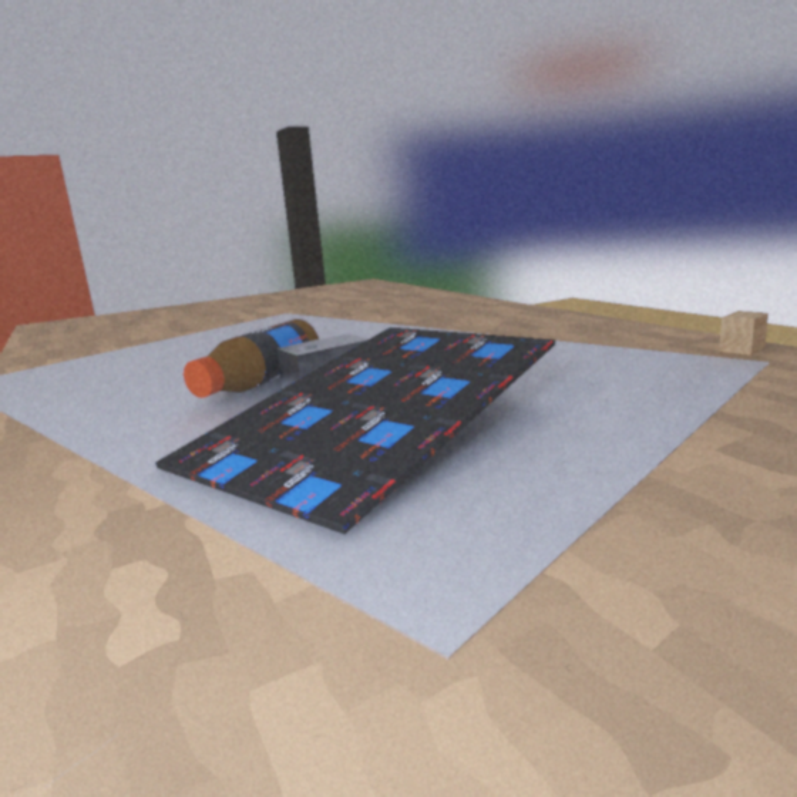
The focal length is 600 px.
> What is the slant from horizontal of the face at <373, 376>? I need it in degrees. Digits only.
9
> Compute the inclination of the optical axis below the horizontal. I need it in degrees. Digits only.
18
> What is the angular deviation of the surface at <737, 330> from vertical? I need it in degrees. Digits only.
0
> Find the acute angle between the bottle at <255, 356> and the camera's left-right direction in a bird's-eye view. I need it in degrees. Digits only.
61
